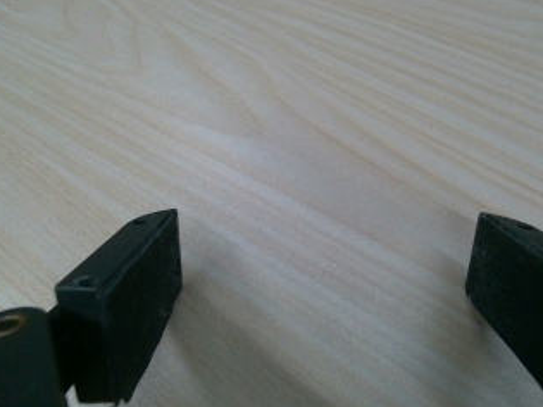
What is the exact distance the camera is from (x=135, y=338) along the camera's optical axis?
0.215 ft

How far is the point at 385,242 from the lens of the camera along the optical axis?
10.9 centimetres

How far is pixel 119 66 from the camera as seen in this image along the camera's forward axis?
14.8cm

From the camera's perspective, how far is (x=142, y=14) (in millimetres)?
163

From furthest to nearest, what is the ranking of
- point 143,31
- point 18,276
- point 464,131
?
point 143,31, point 464,131, point 18,276

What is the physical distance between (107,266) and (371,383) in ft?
0.22

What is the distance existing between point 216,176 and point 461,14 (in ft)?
0.43

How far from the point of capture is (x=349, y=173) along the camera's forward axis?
0.12 m

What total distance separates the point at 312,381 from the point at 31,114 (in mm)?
131

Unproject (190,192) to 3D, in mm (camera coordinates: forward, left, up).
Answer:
(120, 25, 4)

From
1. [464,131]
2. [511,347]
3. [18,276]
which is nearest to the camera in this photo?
[511,347]

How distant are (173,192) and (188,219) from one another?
1.1cm

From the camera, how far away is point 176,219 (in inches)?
3.33

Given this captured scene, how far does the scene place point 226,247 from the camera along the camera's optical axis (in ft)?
0.36

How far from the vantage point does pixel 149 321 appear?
2.80 inches

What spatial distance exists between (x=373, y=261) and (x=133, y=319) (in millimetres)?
67

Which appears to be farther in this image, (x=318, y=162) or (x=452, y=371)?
(x=318, y=162)

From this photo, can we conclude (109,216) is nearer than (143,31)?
Yes

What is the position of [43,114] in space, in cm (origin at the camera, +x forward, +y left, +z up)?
(13.7, 8.1, 3.2)

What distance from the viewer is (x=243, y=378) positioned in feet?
0.30

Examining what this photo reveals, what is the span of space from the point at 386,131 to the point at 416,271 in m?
0.05

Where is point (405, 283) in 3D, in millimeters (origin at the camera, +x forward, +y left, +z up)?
(103, -37, -22)

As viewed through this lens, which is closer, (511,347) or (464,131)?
(511,347)
